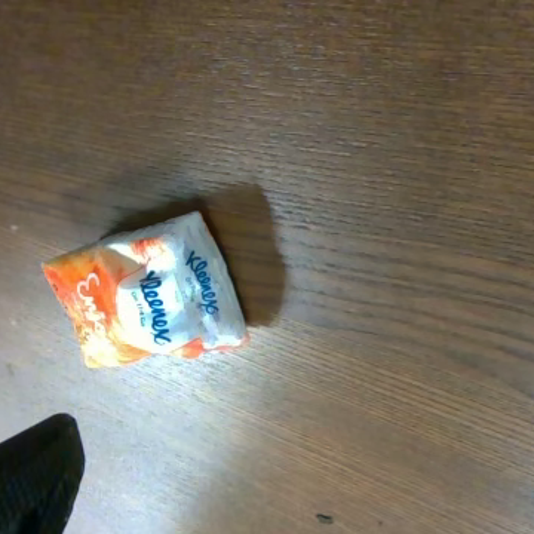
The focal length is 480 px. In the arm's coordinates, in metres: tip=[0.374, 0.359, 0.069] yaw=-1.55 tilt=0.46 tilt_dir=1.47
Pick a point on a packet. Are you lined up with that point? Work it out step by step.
Packet: at (147, 289)
Going straight down, the gripper lands at: (415, 296)
Offset right in the picture ≈ -0.086 m
Offset up in the picture ≈ -0.002 m
Picture right, in the arm's axes = (cos(yaw), sin(yaw)) = (cos(-1.55), sin(-1.55)) = (0.021, -1.000)
Picture up, in the arm's axes = (-sin(yaw), cos(yaw)) = (1.000, 0.021)
Move = offset right × picture right + offset up × picture up = -0.086 × (0.021, -1.000) + (-0.002) × (1.000, 0.021) = (-0.004, 0.086) m
New position = tip + move = (0.374, 0.359) + (-0.004, 0.086) = (0.370, 0.445) m
Length of the move = √((-0.004)² + 0.086²) = 0.086 m
Lined up (within 0.02 m)? 0.086 ≥ 0.02, so no
